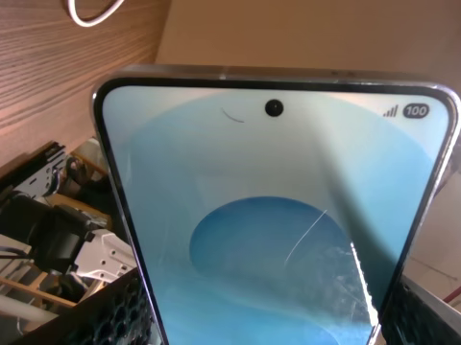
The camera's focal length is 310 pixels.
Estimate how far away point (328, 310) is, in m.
0.091
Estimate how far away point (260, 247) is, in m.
0.081
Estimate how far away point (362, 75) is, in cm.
6.3
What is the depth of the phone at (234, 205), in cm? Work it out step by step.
True span ≈ 7.4 cm
Edges: (119, 205), (427, 205)
Span in pixels = 427 - 119 = 308 px
Depth = focal length · true span / span in pixels = 310 · 7.4 / 308 = 7.4 cm
